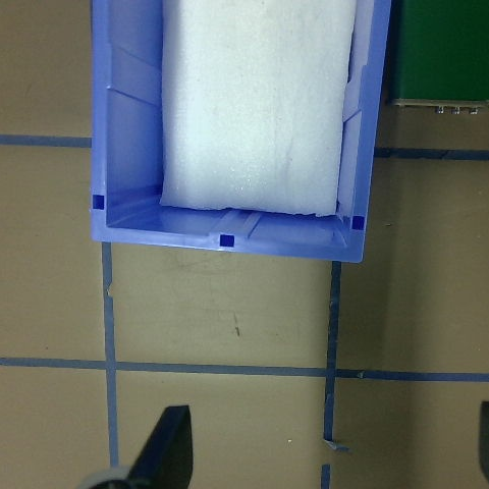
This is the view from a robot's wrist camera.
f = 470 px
**Question:** How far must the jaws travel forward to reach the level of the blue bin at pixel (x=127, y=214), in cm? Tell me briefly.
**Answer:** 22.9 centimeters forward.

**Question:** Does the blue bin lie left or right of the jaws? Answer in a sentence.
**Answer:** I'm going with left.

**Question:** In the image seen by the wrist camera, must the arm shift upward or downward to aim at the blue bin? Tell me briefly.
**Answer:** Up in the wrist-cam view.

